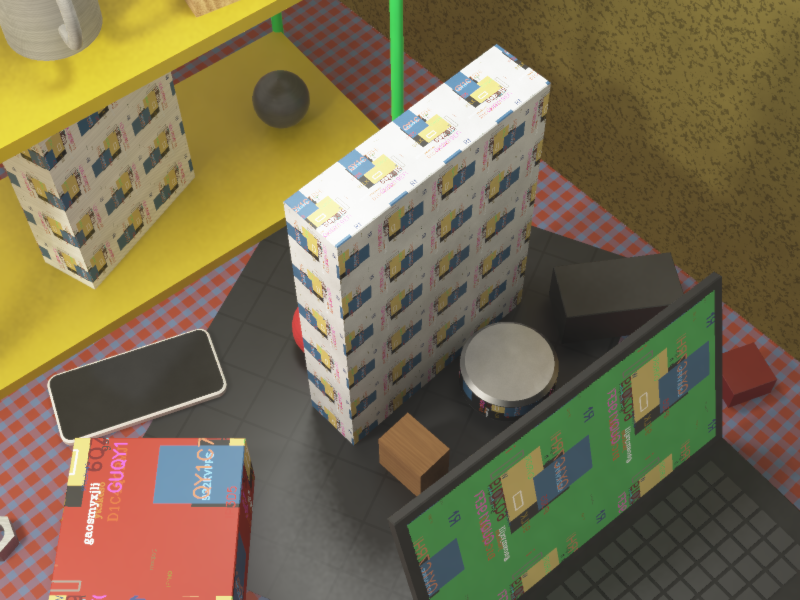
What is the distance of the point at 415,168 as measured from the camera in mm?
860

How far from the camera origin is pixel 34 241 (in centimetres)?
117.5

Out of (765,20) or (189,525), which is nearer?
(189,525)

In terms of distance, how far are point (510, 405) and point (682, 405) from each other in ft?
0.480

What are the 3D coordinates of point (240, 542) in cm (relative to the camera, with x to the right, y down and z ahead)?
(-12.3, 18.7, 96.8)

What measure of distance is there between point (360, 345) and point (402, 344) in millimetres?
67

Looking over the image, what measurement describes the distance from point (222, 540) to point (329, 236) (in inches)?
10.58

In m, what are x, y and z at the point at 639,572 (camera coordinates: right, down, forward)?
(0.191, 0.217, 0.996)

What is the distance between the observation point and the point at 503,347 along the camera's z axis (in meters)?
1.084

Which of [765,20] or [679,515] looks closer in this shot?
[679,515]

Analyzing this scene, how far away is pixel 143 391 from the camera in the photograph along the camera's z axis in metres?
1.093

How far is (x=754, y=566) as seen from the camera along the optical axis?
3.275 ft

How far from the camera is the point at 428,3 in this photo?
5.358ft

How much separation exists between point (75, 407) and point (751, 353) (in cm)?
58.9

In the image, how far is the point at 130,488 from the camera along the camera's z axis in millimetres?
972

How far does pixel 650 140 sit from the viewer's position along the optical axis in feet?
4.741

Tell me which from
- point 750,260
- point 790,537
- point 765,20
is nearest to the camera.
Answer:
point 790,537
